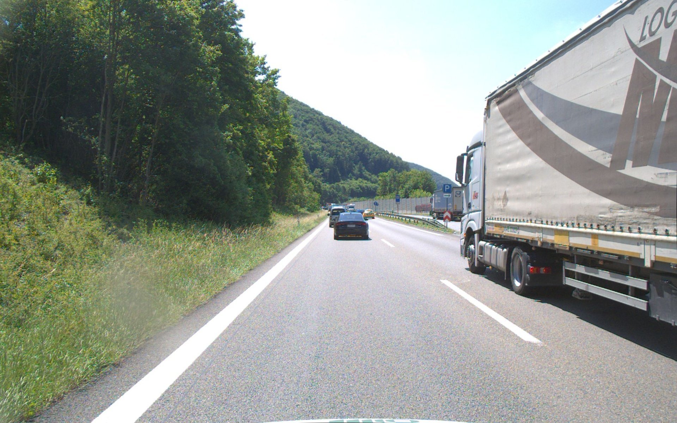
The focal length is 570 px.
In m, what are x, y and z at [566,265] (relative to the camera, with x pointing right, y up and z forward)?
(3.81, -0.94, 9.75)

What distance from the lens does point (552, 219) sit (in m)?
9.19

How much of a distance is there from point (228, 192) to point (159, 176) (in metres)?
3.44

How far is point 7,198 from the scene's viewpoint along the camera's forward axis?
53.8 feet

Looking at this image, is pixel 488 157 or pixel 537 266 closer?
pixel 537 266

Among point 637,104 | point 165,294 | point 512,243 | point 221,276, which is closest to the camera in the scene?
point 637,104

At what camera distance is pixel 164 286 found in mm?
9608

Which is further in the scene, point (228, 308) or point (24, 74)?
point (24, 74)

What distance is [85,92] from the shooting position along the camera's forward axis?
105 feet

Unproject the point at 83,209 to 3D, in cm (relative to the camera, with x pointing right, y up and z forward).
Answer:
(-829, -5, 1808)

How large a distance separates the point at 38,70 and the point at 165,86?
6.11 metres

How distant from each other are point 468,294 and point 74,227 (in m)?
10.3

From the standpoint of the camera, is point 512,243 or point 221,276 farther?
point 512,243

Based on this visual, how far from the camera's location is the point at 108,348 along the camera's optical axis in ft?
18.5

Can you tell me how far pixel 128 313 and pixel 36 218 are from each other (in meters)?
9.40

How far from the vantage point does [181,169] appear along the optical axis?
89.9 ft

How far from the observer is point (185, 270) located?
11766 mm

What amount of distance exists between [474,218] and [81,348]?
10561mm

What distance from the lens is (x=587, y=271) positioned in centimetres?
808

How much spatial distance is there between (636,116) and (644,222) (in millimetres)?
1196

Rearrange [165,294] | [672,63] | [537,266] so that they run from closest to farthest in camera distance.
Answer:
[672,63], [165,294], [537,266]

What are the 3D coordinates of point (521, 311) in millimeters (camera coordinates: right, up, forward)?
(2772, -1543, 8881)

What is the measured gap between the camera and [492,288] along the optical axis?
37.8 feet
